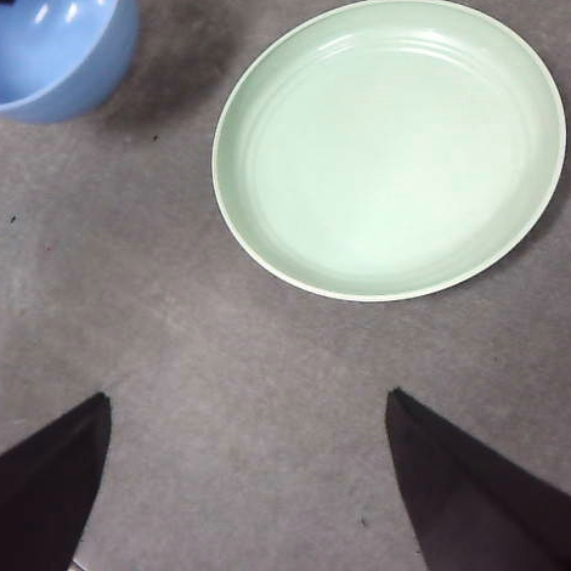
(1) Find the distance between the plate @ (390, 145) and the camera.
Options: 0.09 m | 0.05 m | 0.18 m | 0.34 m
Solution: 0.34 m
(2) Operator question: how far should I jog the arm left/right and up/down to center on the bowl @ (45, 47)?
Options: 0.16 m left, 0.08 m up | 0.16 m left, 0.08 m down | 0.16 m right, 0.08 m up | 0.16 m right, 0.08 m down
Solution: 0.16 m left, 0.08 m up
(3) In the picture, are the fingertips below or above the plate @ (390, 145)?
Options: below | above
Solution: below
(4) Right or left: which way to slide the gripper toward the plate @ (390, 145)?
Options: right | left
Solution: right
